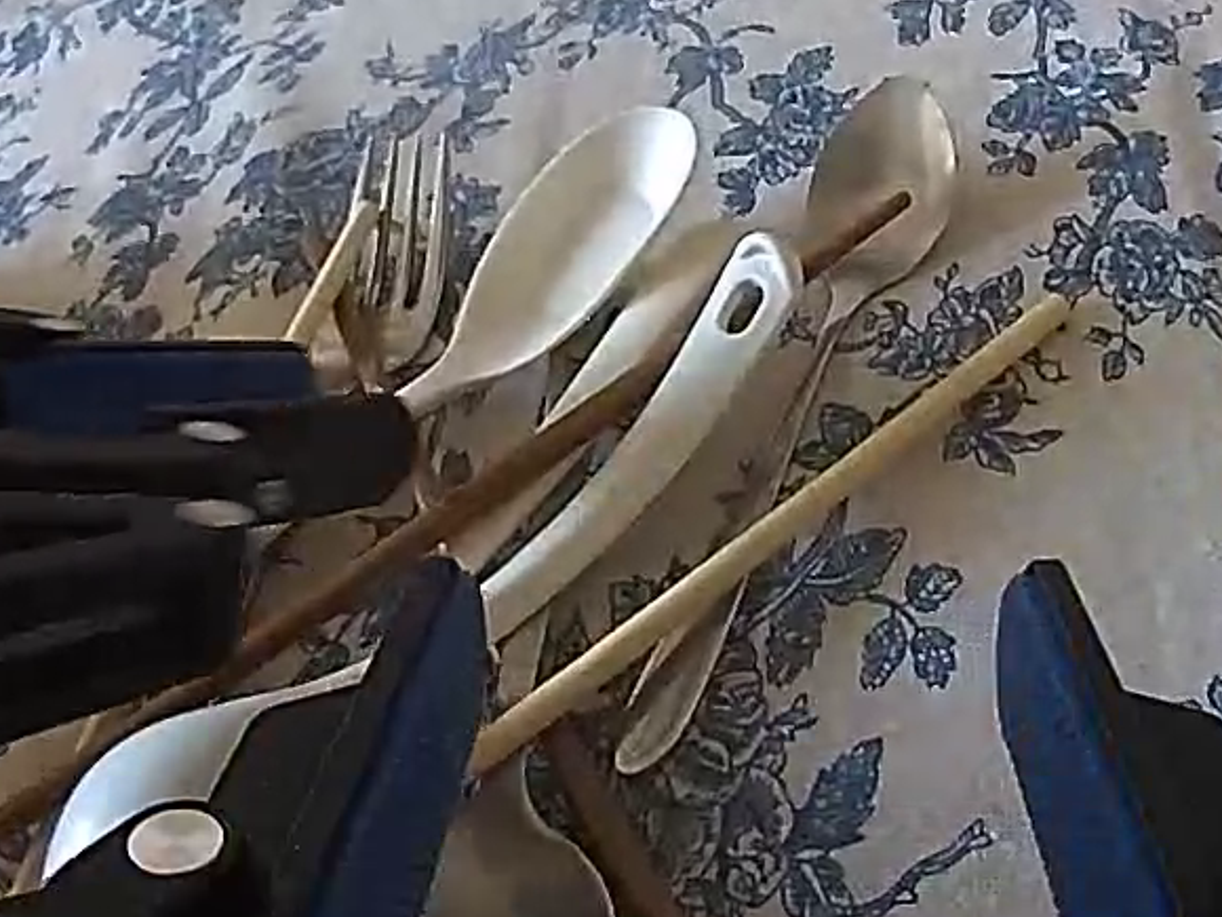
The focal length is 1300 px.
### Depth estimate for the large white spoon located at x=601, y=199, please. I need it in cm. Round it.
25 centimeters from the camera.

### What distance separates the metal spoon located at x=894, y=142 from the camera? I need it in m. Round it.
About 0.25 meters.

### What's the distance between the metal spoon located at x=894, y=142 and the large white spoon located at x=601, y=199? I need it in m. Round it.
~0.06 meters

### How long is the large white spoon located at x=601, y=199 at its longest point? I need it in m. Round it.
It comes to about 0.07 meters.

